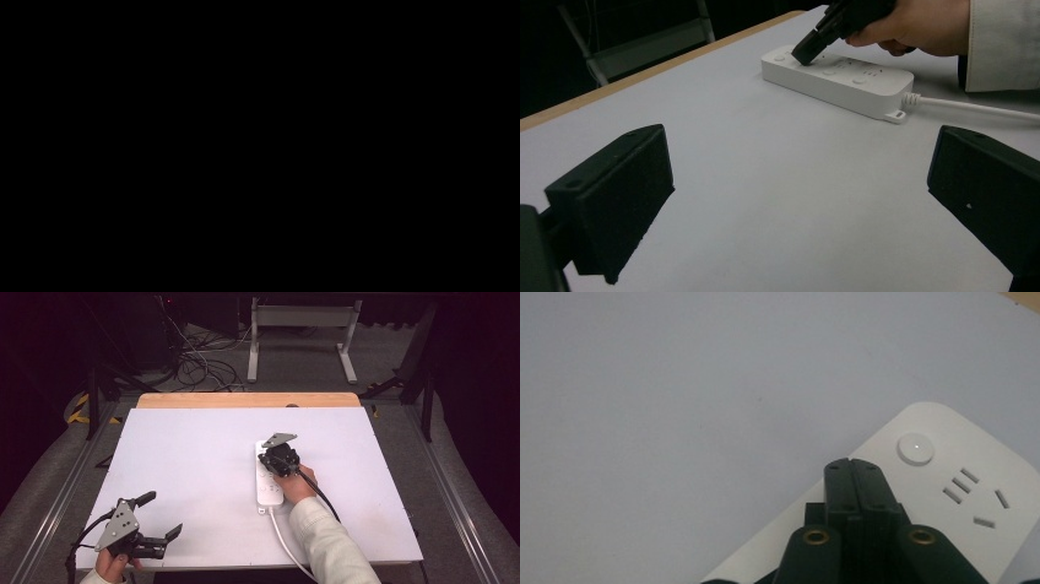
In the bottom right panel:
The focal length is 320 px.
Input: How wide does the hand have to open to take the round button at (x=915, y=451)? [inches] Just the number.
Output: 0.6
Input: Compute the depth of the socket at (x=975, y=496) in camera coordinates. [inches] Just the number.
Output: 4.7
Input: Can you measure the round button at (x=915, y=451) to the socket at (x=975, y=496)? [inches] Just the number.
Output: 1.1
